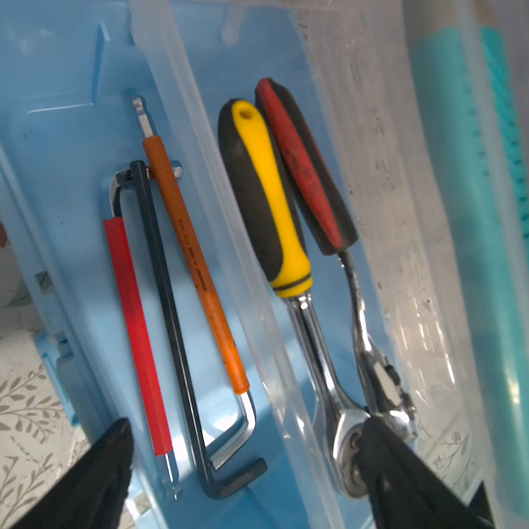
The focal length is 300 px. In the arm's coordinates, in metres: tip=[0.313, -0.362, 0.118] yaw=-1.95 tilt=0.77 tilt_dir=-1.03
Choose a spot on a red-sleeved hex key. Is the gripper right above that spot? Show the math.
Red-sleeved hex key: pixel (139, 329)
Where the gripper would land: (160, 374)
Offset right in the picture ≈ -0.015 m
Offset up in the picture ≈ 0.025 m
Picture right, in the arm's axes = (cos(yaw), sin(yaw)) = (cos(-1.95), sin(-1.95)) = (-0.370, -0.929)
Picture up, in the arm's axes = (-sin(yaw), cos(yaw)) = (0.929, -0.370)
Move = offset right · picture right + offset up · picture up = -0.015 · (-0.370, -0.929) + 0.025 · (0.929, -0.370) = (0.029, 0.005) m
Target = tip + move = (0.313, -0.362) + (0.029, 0.005) = (0.342, -0.357) m
Distance to move = √(0.029² + 0.005²) = 0.029 m
Lined up (within 0.02 m)? 0.029 ≥ 0.02, so no
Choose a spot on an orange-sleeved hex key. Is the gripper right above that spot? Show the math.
Orange-sleeved hex key: pixel (203, 274)
Where the gripper would land: (160, 374)
Offset right in the picture ≈ 0.021 m
Offset up in the picture ≈ 0.056 m
Picture right, in the arm's axes = (cos(yaw), sin(yaw)) = (cos(-1.95), sin(-1.95)) = (-0.370, -0.929)
Picture up, in the arm's axes = (-sin(yaw), cos(yaw)) = (0.929, -0.370)
Move = offset right · picture right + offset up · picture up = 0.021 · (-0.370, -0.929) + 0.056 · (0.929, -0.370) = (0.044, -0.040) m
Target = tip + move = (0.313, -0.362) + (0.044, -0.040) = (0.357, -0.402) m
Distance to move = √(0.044² + (-0.040)²) = 0.059 m
Lined up (within 0.02 m)? 0.059 ≥ 0.02, so no
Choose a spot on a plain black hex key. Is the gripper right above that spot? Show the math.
Plain black hex key: pixel (172, 321)
Where the gripper would land: (160, 374)
Offset right in the picture ≈ 0.003 m
Offset up in the picture ≈ 0.029 m
Picture right, in the arm's axes = (cos(yaw), sin(yaw)) = (cos(-1.95), sin(-1.95)) = (-0.370, -0.929)
Picture up, in the arm's axes = (-sin(yaw), cos(yaw)) = (0.929, -0.370)
Move = offset right · picture right + offset up · picture up = 0.003 · (-0.370, -0.929) + 0.029 · (0.929, -0.370) = (0.026, -0.014) m
Target = tip + move = (0.313, -0.362) + (0.026, -0.014) = (0.339, -0.376) m
Distance to move = √(0.026² + (-0.014)²) = 0.030 m
Lined up (within 0.02 m)? 0.030 ≥ 0.02, so no
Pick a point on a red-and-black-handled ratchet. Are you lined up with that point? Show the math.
Red-and-black-handled ratchet: pixel (308, 174)
Where the gripper would land: (160, 374)
Offset right in the picture ≈ 0.021 m
Offset up in the picture ≈ 0.083 m
Picture right, in the arm's axes = (cos(yaw), sin(yaw)) = (cos(-1.95), sin(-1.95)) = (-0.370, -0.929)
Picture up, in the arm's axes = (-sin(yaw), cos(yaw)) = (0.929, -0.370)
Move = offset right · picture right + offset up · picture up = 0.021 · (-0.370, -0.929) + 0.083 · (0.929, -0.370) = (0.069, -0.050) m
Target = tip + move = (0.313, -0.362) + (0.069, -0.050) = (0.382, -0.412) m
Distance to move = √(0.069² + (-0.050)²) = 0.085 m
Lined up (within 0.02 m)? 0.085 ≥ 0.02, so no
